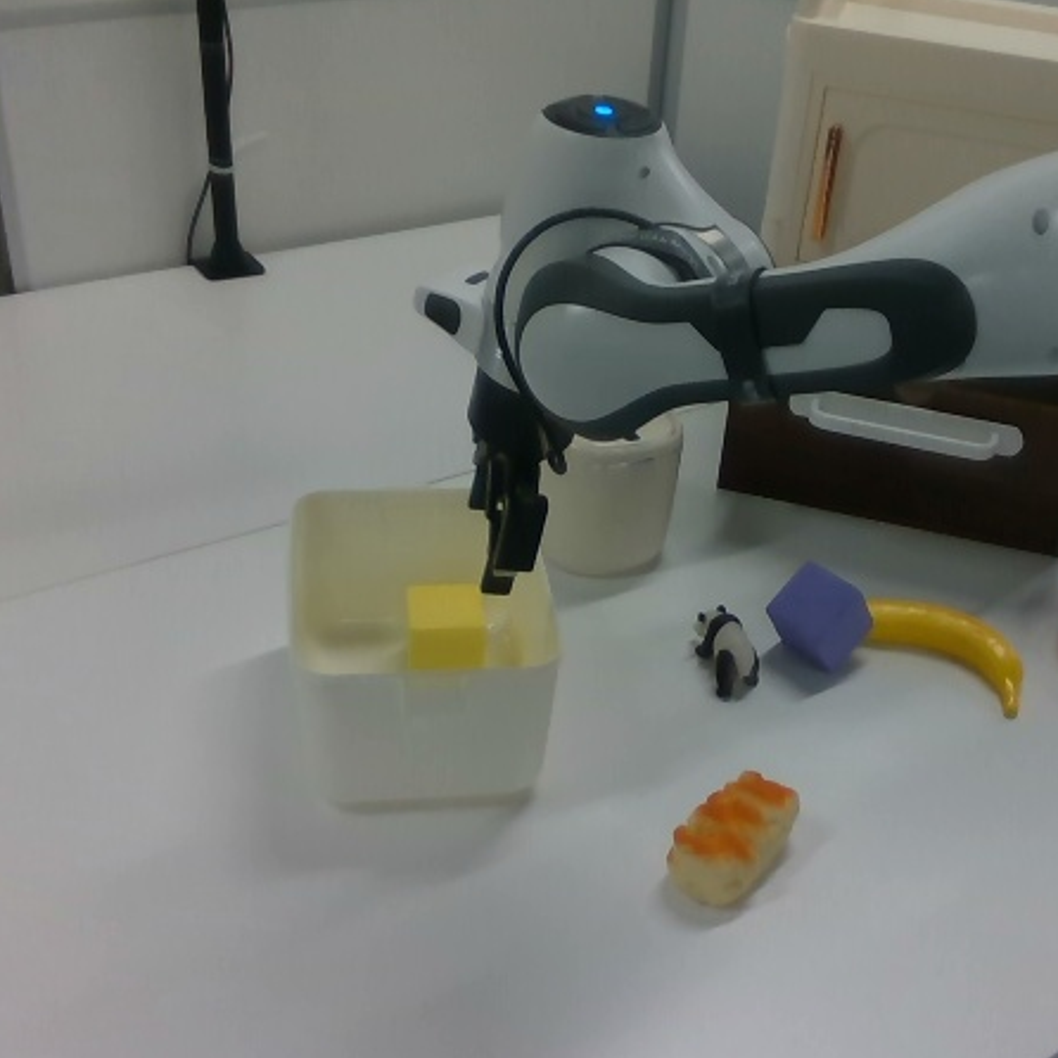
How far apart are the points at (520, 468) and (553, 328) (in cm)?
21.5
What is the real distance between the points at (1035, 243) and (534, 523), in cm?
40.1
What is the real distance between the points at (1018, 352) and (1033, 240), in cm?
5.4
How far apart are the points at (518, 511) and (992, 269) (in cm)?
38.1
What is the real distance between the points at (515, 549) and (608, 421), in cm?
23.0
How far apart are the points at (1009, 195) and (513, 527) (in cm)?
40.4
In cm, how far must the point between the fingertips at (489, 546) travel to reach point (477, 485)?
4.9
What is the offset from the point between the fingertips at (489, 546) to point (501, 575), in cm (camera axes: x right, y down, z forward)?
1.3, 2.0, -5.6
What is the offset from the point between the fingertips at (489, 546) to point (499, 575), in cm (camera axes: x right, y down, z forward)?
1.2, 2.0, -5.7
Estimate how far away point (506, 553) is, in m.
0.979
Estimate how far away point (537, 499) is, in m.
0.953
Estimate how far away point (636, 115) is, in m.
0.838
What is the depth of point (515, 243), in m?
0.861
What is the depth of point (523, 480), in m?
0.970
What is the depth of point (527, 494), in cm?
95.7
